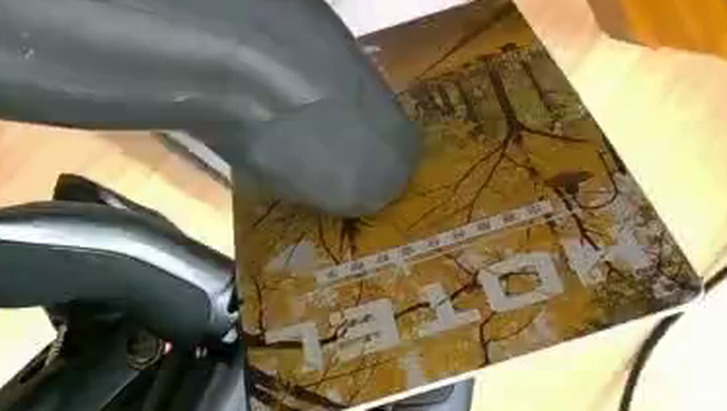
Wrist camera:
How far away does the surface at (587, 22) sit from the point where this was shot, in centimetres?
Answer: I'd say 27.8 centimetres.
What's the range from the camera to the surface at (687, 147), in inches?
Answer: 12.7 inches.
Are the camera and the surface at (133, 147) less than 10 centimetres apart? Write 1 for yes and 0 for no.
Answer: 0
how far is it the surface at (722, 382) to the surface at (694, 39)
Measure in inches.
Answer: My estimate is 8.4 inches.
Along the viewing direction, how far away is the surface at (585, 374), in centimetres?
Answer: Estimated at 33.3 centimetres.
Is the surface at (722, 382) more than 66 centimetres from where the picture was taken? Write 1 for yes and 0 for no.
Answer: 0
